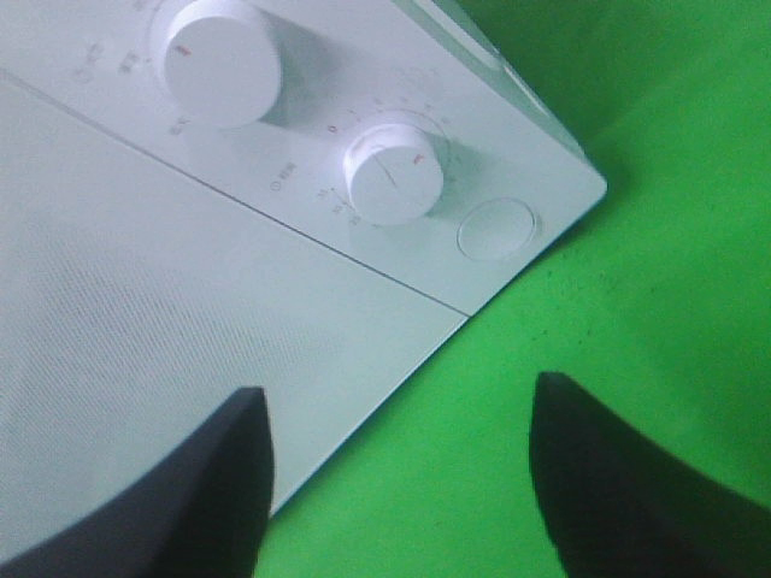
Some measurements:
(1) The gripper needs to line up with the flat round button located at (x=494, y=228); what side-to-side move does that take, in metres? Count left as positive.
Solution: -0.050
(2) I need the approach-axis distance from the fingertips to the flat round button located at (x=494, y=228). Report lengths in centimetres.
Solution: 14.8
